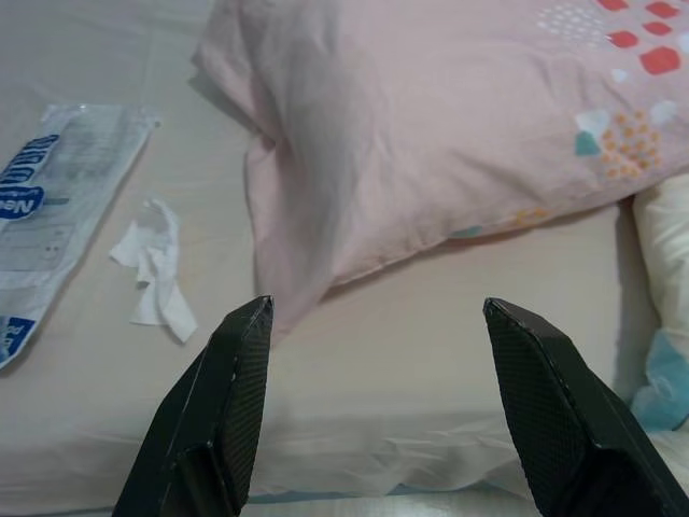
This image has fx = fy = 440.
**Question:** Next, the distance between the tissue at (157, 264) and the point at (544, 449). [mm] Digits only.
**Answer:** 388

**Question:** Measure how far the point at (73, 476) and the point at (461, 173) are from each other. [mm] Digits only.
**Answer:** 396

**Question:** What distance separates the point at (515, 114) from the point at (604, 75) (mm)? Digits only.
**Answer:** 86

**Question:** Find the distance between the tissue at (157, 264) and the camera. [mm] Digits only.
**Answer:** 406

**Question:** Estimate the distance between the camera and the point at (544, 449). [mm] Digits only.
**Answer:** 81

**Question:** Estimate how far from the lens the point at (461, 173) is. [mm] Digits only.
**Answer:** 321

**Question:** Give me the range from the camera to the point at (515, 114). [mm] Digits only.
**Answer:** 334

**Question:** Can you measure the point at (427, 163) to the point at (90, 101) (mm)? Digits only.
**Answer:** 477

